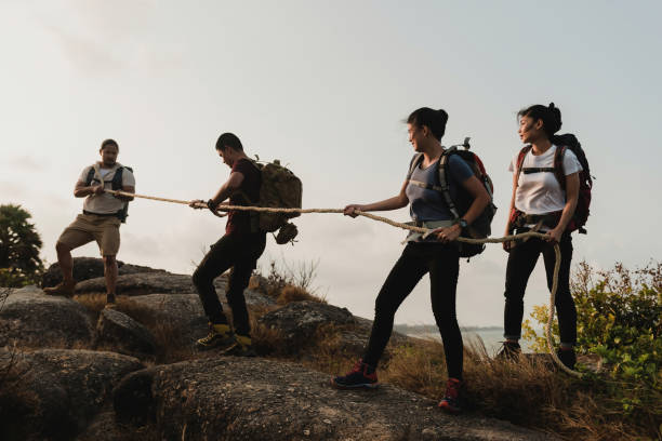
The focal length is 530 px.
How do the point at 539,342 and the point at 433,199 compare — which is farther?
the point at 539,342

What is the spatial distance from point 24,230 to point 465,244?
22.1 metres

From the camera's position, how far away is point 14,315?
7832 millimetres

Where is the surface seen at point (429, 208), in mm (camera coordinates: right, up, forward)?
(730, 92, 3916)

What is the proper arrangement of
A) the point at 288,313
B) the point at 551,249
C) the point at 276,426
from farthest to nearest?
the point at 288,313
the point at 551,249
the point at 276,426

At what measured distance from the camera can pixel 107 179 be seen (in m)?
8.17

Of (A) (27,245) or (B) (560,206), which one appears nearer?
(B) (560,206)

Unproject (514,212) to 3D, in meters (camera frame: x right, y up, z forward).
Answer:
(1.64, 0.07, 4.76)

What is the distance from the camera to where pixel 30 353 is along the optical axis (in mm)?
5668

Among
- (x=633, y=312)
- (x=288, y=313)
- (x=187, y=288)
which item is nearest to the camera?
(x=633, y=312)

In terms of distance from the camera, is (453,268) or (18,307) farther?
(18,307)

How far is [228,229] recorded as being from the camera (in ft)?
18.3

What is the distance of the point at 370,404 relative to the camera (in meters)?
4.05

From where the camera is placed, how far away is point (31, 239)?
21.5 metres

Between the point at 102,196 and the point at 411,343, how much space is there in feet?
17.8

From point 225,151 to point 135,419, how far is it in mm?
2838

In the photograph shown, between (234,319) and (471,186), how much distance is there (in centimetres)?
317

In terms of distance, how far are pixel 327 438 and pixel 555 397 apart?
1728 millimetres

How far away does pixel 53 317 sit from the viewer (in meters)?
7.91

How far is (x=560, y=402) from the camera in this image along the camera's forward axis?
3.91 metres

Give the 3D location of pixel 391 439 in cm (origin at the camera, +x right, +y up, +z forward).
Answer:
(40, -145, 351)

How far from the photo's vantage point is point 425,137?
3980 mm

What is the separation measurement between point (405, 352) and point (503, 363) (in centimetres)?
194
